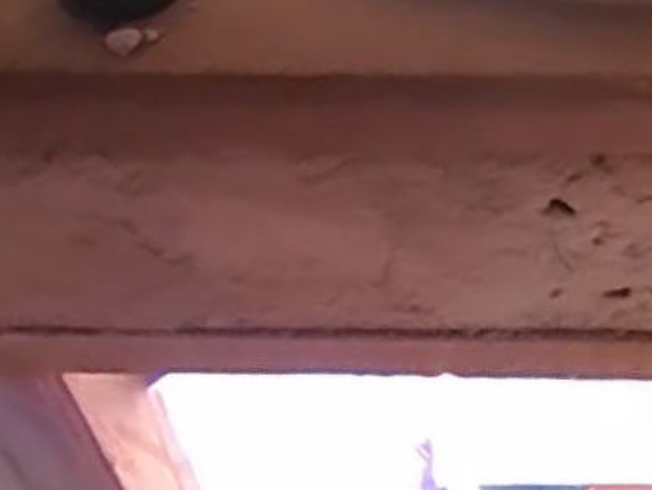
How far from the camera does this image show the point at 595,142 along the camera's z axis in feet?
1.567

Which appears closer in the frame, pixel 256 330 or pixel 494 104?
pixel 494 104

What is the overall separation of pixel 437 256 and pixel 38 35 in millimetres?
202

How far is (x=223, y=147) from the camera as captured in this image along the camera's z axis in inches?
19.61

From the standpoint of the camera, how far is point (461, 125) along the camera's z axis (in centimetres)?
48.3

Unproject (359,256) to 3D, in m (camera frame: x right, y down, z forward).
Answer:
(0.016, 0.005, 0.561)

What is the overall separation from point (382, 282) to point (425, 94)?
0.443 ft

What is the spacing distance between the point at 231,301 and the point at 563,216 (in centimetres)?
17.7

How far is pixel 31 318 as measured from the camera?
64.2cm

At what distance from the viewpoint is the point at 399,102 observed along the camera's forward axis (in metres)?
0.476

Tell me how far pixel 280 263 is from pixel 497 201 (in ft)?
0.374

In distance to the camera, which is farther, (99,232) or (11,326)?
(11,326)

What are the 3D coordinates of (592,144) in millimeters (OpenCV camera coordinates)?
(108, -41, 478)

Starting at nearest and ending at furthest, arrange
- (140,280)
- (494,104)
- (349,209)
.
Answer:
(494,104), (349,209), (140,280)

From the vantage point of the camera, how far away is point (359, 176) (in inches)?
19.95

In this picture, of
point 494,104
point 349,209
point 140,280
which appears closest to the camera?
point 494,104

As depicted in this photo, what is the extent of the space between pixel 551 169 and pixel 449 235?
67mm

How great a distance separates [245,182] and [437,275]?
113 mm

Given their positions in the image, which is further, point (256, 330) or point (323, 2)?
point (256, 330)

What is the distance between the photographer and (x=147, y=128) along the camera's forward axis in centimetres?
49.4

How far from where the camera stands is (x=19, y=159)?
0.510m

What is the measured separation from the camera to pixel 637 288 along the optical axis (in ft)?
1.872

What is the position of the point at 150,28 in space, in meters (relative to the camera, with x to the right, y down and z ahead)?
(-0.070, -0.087, 0.486)
